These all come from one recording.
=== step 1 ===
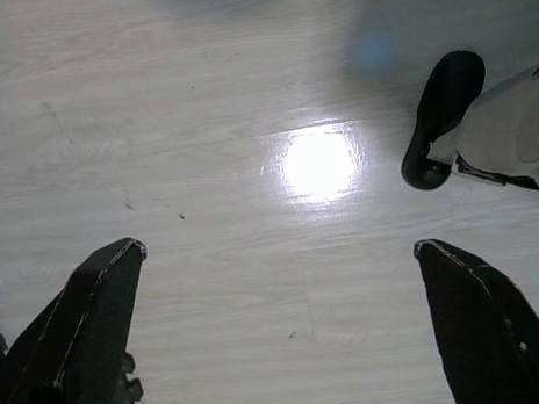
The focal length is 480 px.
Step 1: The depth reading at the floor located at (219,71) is 584 millimeters.
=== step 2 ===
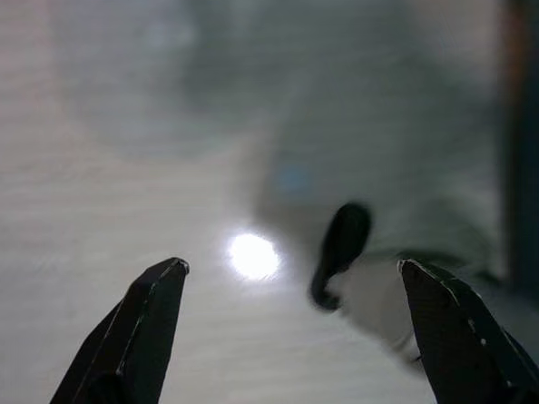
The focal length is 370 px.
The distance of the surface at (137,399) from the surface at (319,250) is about 512 millimeters.
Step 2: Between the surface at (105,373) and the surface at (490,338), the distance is 74 millimeters.
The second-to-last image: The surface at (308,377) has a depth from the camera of 718 millimeters.
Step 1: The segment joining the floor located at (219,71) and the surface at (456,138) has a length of 289 millimeters.
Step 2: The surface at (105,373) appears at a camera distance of 66 millimeters.
